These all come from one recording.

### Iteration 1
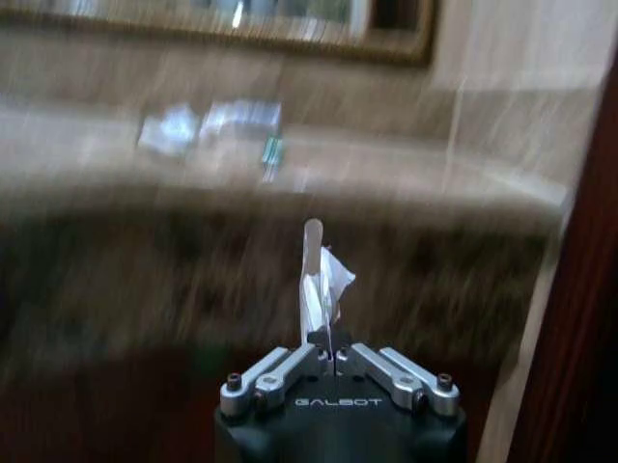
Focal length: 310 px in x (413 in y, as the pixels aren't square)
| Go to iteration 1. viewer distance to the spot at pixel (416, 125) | 68.4 centimetres. |

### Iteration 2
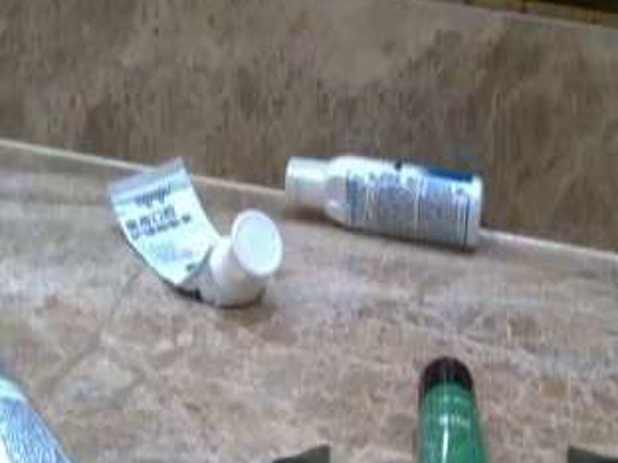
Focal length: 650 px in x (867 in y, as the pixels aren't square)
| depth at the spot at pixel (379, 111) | 48.4 centimetres. |
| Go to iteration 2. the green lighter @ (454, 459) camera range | 21.8 centimetres. |
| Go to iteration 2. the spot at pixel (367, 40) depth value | 47.8 centimetres. |
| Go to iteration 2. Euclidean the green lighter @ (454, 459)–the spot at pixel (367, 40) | 30.7 centimetres. |
